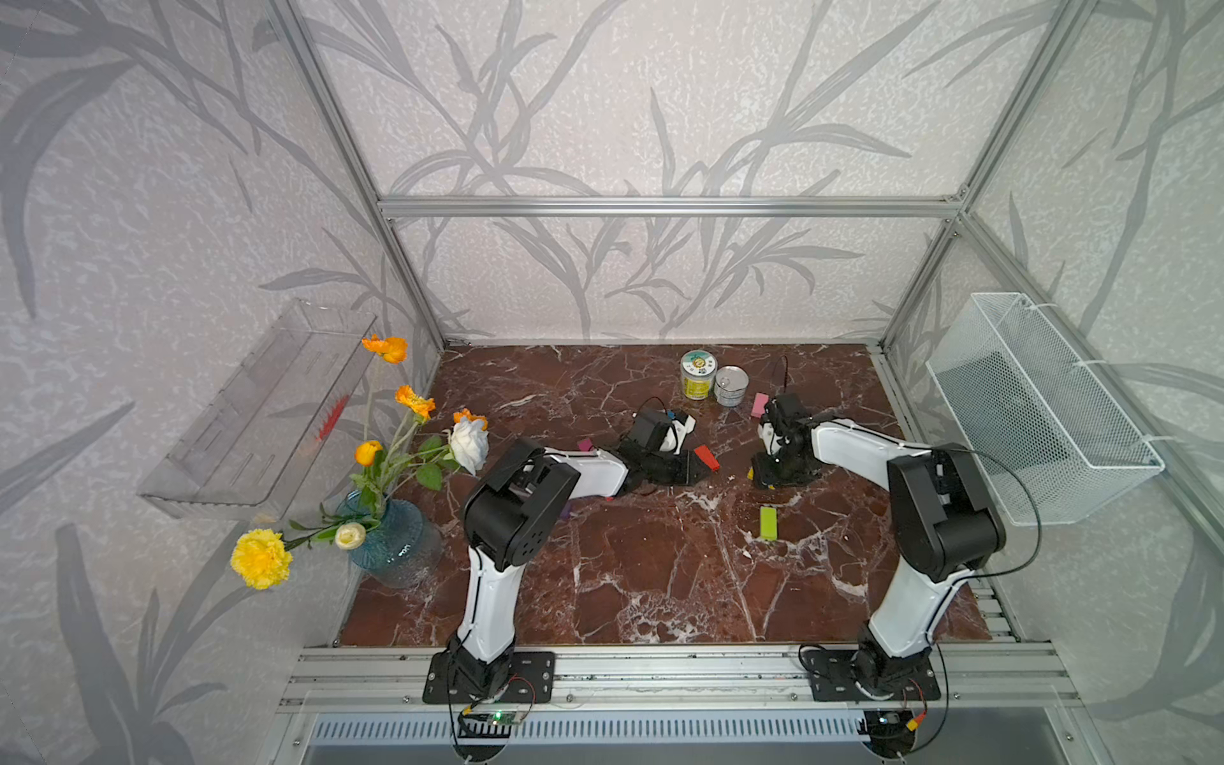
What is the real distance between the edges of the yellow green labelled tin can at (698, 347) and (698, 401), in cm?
12.6
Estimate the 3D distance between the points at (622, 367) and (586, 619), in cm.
58.7
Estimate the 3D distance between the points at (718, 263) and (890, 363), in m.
0.554
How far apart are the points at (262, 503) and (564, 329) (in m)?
0.793
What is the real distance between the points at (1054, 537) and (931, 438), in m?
0.348
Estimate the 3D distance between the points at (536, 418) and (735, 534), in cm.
50.7
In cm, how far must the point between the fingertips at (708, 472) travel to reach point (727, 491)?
6.4
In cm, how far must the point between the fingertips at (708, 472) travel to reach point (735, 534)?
12.9
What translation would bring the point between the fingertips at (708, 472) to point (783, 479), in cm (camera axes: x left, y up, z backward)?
-12.7, 0.2, 7.9
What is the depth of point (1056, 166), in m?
0.774
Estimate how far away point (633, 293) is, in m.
1.159
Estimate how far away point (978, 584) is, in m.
0.867
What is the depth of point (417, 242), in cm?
103.5
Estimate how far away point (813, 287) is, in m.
1.156
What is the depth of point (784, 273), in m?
1.123
